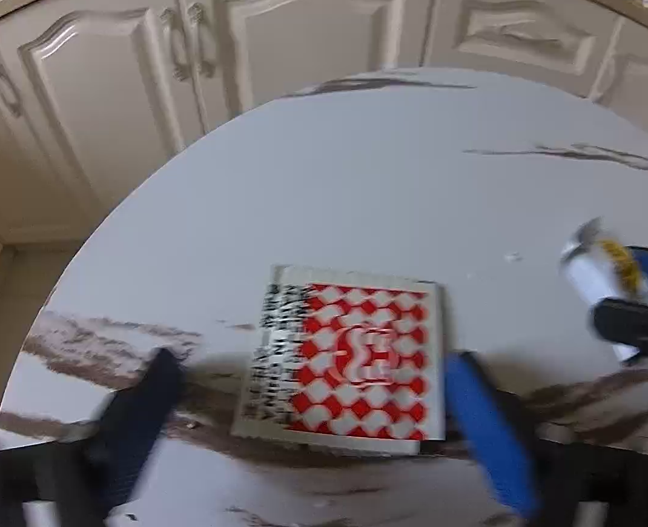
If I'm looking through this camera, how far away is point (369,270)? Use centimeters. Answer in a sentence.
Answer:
Point (369,270) sits 11.5 cm from the camera.
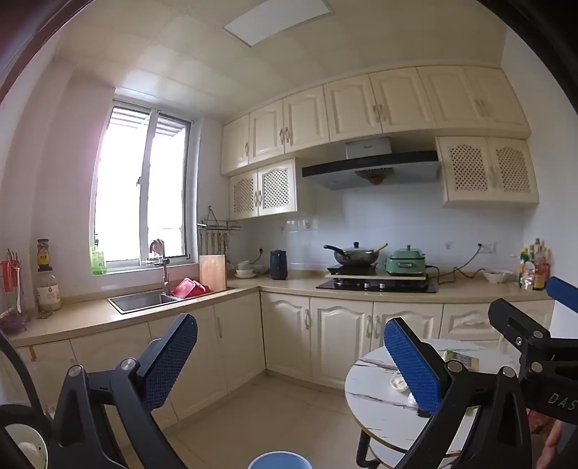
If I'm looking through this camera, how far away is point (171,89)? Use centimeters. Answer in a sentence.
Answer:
Point (171,89) sits 146.3 cm from the camera.
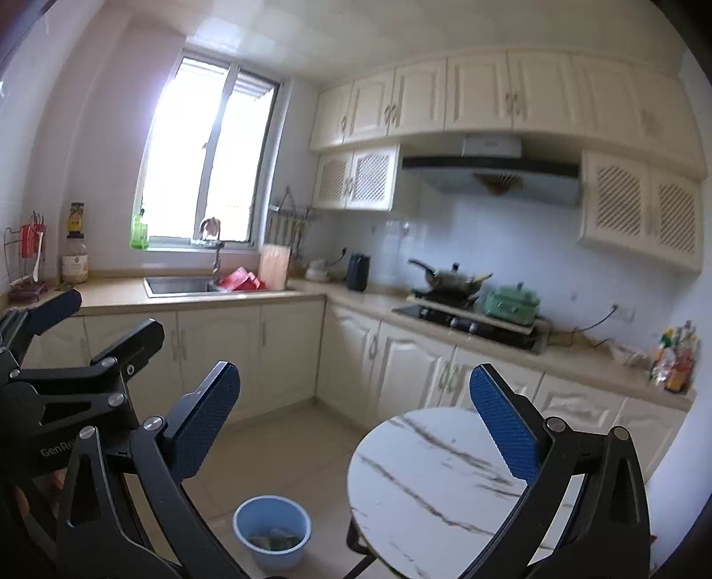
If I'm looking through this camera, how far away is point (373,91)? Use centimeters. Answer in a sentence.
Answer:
Point (373,91) sits 149.8 cm from the camera.
